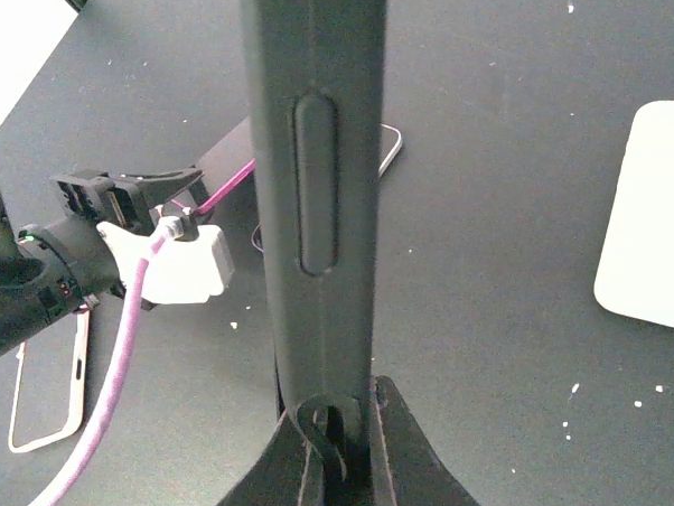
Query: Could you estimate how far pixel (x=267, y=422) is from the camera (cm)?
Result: Around 31.2 centimetres.
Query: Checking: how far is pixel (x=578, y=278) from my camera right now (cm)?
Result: About 27.4 centimetres.
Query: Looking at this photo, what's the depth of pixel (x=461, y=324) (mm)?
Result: 290 millimetres or so.
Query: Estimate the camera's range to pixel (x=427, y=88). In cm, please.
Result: Roughly 38.3 centimetres from the viewpoint.
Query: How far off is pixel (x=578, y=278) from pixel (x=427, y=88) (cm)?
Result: Close to 20.6 centimetres.
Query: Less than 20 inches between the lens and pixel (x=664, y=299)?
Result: Yes
